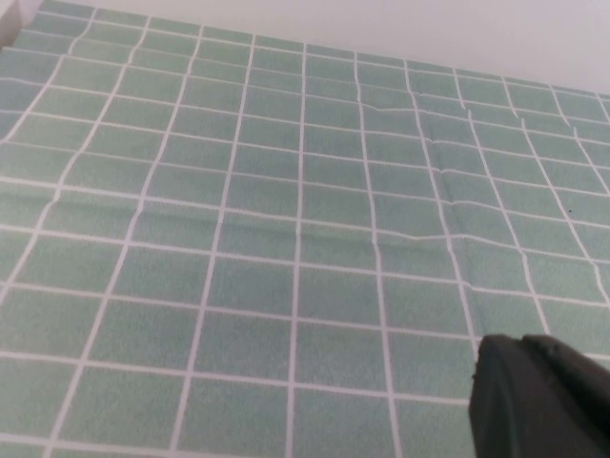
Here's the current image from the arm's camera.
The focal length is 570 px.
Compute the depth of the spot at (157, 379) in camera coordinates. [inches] 12.3
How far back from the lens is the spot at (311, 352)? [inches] 13.1
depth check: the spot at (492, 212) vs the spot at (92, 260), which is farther spot at (492, 212)
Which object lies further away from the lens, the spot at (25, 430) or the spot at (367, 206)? spot at (367, 206)
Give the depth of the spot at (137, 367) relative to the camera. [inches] 12.5
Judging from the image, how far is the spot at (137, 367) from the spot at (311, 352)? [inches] 3.8
